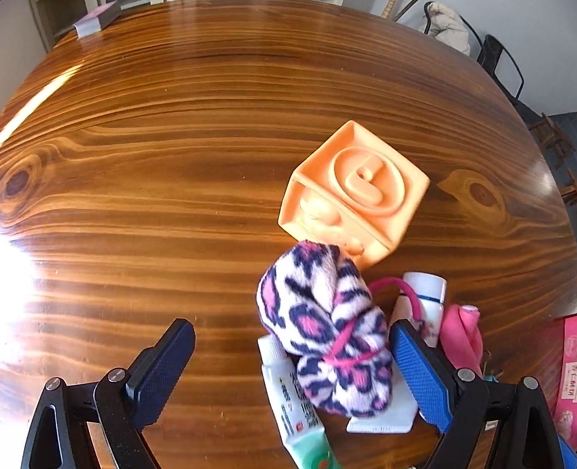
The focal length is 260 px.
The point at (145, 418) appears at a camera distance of 57 millimetres.
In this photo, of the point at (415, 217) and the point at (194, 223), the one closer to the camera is the point at (194, 223).
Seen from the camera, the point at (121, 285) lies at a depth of 125 millimetres.
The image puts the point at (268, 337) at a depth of 116 millimetres.
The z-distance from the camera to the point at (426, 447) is 110 millimetres.
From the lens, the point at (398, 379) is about 114 millimetres away.
